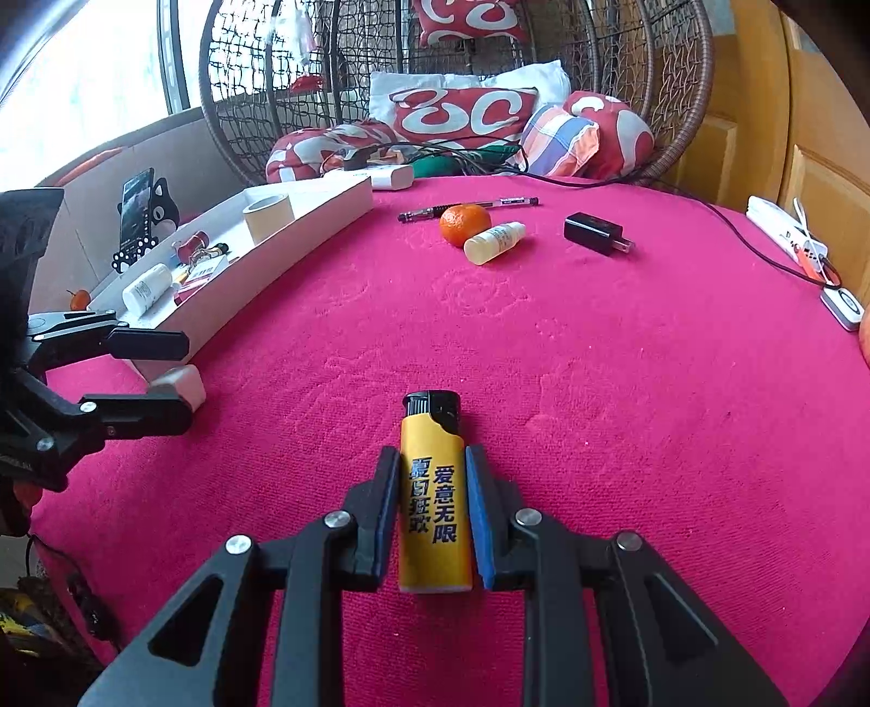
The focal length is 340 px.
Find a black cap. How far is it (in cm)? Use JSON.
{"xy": [443, 405], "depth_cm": 13.2}
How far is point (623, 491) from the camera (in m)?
0.11
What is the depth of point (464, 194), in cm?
35.0
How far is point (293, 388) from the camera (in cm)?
16.8
